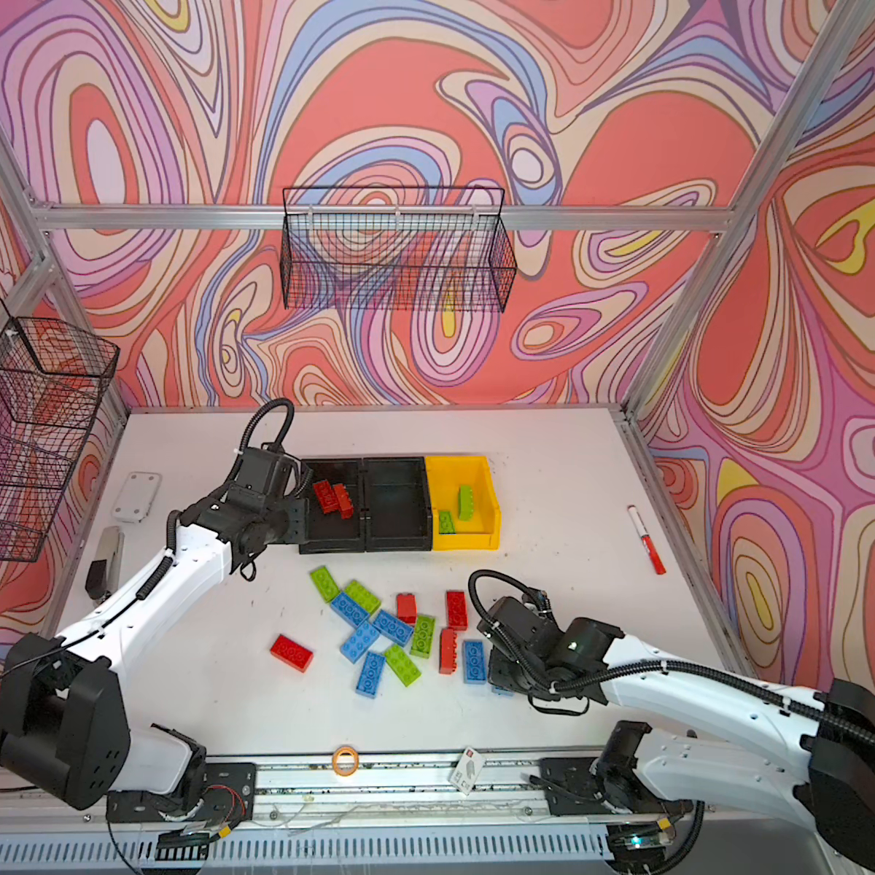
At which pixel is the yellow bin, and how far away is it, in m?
(445, 483), 1.112 m
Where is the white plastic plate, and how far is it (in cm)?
(139, 491), 107.3 cm
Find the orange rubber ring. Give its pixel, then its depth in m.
(345, 749), 0.771 m
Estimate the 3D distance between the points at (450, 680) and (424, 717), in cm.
6.9
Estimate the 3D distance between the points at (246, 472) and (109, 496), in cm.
57.2
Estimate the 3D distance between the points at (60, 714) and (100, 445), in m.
0.888
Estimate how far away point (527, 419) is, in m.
1.257
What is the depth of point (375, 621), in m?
0.898
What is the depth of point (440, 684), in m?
0.848
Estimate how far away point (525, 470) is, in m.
1.131
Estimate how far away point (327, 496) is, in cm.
106.2
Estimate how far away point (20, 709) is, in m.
0.423
